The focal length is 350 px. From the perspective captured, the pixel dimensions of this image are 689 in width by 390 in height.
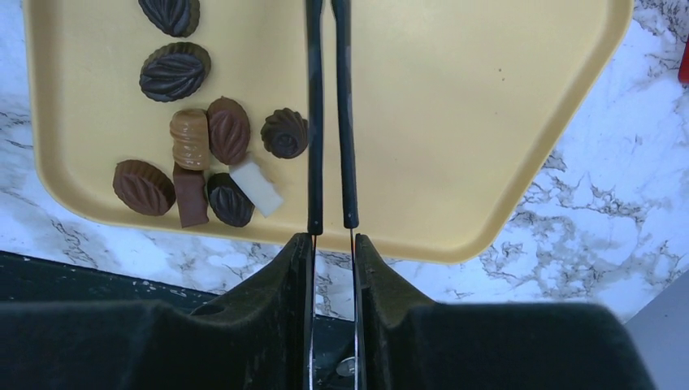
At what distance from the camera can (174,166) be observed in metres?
0.195

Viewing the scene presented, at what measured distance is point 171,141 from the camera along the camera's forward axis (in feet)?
0.650

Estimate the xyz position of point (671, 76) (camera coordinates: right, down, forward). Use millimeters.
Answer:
(246, -91, 264)

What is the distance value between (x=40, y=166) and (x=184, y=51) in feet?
0.317

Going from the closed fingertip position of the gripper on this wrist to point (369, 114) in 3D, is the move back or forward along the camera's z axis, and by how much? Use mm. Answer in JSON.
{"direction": "forward", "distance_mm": 70}

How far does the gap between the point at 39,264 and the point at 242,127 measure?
0.536ft

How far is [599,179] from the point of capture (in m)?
0.303

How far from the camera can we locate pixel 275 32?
183 mm

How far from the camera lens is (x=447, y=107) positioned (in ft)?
0.751

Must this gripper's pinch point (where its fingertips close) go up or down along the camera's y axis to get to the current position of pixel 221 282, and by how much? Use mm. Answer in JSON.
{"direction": "down", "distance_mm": 45}

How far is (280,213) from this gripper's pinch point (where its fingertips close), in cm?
10.1

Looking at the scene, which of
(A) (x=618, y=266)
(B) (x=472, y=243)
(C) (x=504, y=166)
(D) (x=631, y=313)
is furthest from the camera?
(D) (x=631, y=313)

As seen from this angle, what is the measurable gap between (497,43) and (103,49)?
0.707ft

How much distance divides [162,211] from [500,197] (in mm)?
242

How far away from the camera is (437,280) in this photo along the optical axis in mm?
324

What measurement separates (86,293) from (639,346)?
63.4 cm

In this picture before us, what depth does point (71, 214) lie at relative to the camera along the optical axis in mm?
210

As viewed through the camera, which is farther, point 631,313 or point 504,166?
point 631,313

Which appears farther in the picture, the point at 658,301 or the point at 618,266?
the point at 658,301

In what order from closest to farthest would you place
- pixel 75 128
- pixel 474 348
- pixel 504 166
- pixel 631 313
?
1. pixel 474 348
2. pixel 75 128
3. pixel 504 166
4. pixel 631 313

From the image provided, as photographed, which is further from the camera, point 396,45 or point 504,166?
point 504,166

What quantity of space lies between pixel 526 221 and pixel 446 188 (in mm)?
99

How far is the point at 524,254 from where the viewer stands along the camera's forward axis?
0.334 meters

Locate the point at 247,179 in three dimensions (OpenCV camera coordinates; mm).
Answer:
(-57, -10, 202)

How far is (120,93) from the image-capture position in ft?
0.590

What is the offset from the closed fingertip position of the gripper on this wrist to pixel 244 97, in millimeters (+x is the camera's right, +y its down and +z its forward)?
(-51, -74, 47)

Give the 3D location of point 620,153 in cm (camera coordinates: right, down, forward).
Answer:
(23.1, -3.6, 29.4)
